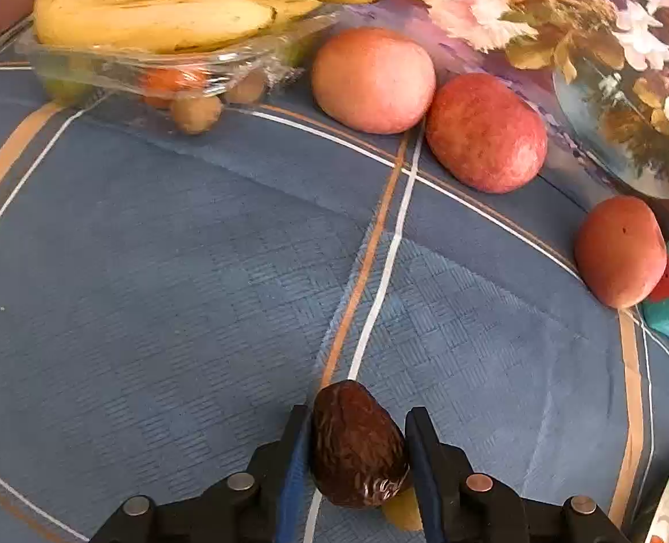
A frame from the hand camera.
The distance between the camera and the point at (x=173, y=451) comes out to 10.4 cm.
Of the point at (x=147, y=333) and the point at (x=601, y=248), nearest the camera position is the point at (x=147, y=333).
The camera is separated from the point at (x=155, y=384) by 11.2 cm.
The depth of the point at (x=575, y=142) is 21.8 cm.
